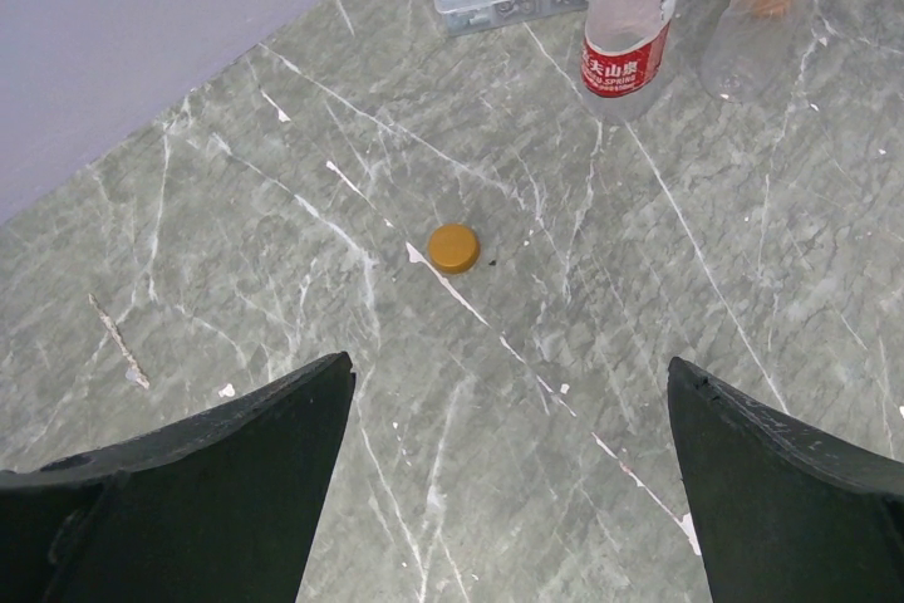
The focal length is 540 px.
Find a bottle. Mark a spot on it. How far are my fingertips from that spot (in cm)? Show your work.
Where the fingertips would meet: pixel (508, 368), depth ≈ 14.9 cm
Bottle: pixel (627, 28), depth ≈ 37.2 cm
Ahead = object depth - fingertip depth = 37.2 - 14.9 = 22.3 cm
Right of the fingertips ≈ 7.2 cm
Down from the fingertips ≈ -20.8 cm
Straight-line distance = √(ahead² + right² + down²) = √(22.3² + 7.2² + (-20.8)²) = 31.3 cm
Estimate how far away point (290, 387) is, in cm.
11.5
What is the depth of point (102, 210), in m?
0.474
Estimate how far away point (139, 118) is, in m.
0.497
